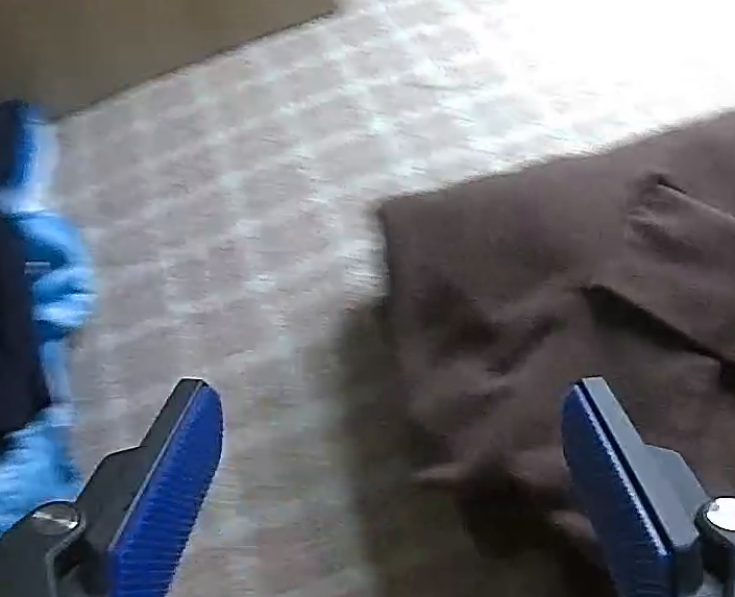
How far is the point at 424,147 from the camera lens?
0.335 meters

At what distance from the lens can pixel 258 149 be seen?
0.351 meters

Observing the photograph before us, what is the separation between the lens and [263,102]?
1.216 ft

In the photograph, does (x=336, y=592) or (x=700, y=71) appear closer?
(x=336, y=592)

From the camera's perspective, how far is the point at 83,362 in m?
0.293

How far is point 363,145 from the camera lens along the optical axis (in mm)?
342

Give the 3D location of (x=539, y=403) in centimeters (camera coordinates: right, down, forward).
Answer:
(5.8, 3.7, 21.4)

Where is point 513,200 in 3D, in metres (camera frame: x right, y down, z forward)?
(0.060, -0.040, 0.259)

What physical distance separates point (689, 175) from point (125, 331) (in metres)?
0.271

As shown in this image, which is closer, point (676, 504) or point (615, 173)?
point (676, 504)

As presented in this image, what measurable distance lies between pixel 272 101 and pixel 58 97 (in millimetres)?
157

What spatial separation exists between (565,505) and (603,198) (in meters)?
0.126

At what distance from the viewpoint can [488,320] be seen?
0.234 m

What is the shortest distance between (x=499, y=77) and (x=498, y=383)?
0.692 feet

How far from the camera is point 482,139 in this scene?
1.089 ft

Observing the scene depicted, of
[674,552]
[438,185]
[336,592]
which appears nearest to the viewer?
[674,552]

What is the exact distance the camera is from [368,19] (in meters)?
0.401

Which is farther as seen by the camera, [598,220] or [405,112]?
[405,112]

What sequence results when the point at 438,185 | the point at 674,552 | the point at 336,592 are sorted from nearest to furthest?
the point at 674,552 < the point at 336,592 < the point at 438,185

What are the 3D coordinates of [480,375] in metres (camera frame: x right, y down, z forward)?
(0.040, 0.028, 0.227)

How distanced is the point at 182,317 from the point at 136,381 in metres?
0.039

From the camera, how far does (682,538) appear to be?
0.070 meters

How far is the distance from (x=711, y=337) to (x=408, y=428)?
12.3 centimetres
